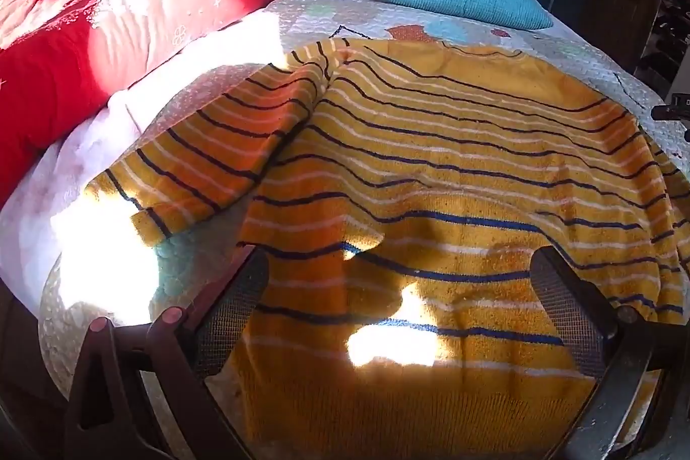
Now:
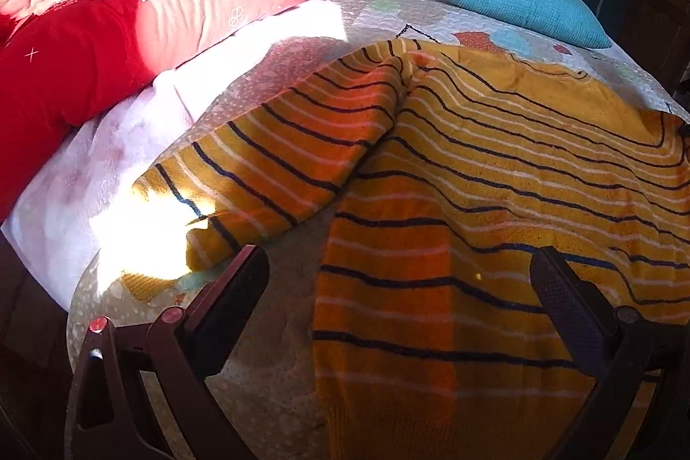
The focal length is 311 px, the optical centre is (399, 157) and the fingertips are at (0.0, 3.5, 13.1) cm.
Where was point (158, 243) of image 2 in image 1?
[107, 235]
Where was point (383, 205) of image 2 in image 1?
[293, 186]
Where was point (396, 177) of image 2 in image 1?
[305, 160]
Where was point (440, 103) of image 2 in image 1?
[358, 91]
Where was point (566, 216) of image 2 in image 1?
[488, 186]
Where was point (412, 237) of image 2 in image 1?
[316, 211]
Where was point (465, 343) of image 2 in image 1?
[359, 305]
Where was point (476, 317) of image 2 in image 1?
[373, 281]
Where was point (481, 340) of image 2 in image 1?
[378, 304]
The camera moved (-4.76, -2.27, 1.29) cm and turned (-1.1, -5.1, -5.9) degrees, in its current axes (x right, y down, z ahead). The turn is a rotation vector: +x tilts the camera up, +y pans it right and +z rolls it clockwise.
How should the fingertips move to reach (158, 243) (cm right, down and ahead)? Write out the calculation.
Same point in image 1: (107, 235)
Lens distortion: too large to triangulate
Depth by eye ≈ 14.8 cm
Right of the camera ≈ -15.3 cm
Down from the camera ≈ 5.5 cm
Offset = (right, down, depth) − fingertips = (-15.3, 5.5, 14.8) − (0.0, 3.5, 13.1) = (-15.3, 2.0, 1.7) cm
Between the fingers? no
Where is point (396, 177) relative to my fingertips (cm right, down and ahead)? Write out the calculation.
Same point in image 1: (305, 160)
Lens distortion: small
Without the rotation = (305, 160) rotated by (1.1, 5.1, 5.9) degrees = (335, 146)
Parallax in x = 335 − 396 = -61 px
Pixels from centre = 335 − 399 = -64 px
Depth = (focal length × move right − pixels from centre × move ahead) / parallax = (311 × (-4.76) − (-64) × 1.29) / (-61) = (-1480.36 − (-82.56)) / (-61) = -1397.8 / (-61) = 22.9 cm
Right of the camera = (x − centre x) × depth / focal length = (396 − 399) × 22.9 / 311 = -0.2 cm
Down from the camera = (y − centre y) × depth / focal length = (177 − 157) × 22.9 / 311 = 1.5 cm
Offset = (right, down, depth) − fingertips = (-0.2, 1.5, 22.9) − (0.0, 3.5, 13.1) = (-0.2, -2.0, 9.8) cm
Between the fingers? no
